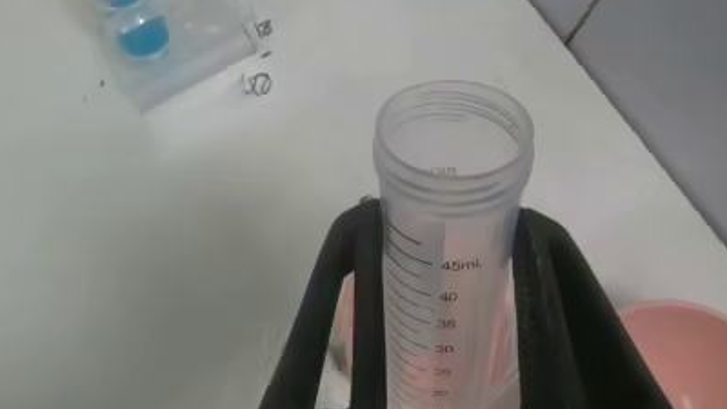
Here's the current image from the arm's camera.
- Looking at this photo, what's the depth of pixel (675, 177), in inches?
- Somewhere near 15.0 in.
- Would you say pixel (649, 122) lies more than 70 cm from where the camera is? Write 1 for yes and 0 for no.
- 0
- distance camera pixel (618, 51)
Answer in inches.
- 14.6 in.
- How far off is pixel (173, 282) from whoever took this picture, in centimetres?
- 33.2 cm.
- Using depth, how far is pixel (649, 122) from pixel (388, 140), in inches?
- Estimated: 12.5 in.
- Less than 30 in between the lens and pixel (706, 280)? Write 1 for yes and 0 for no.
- 1
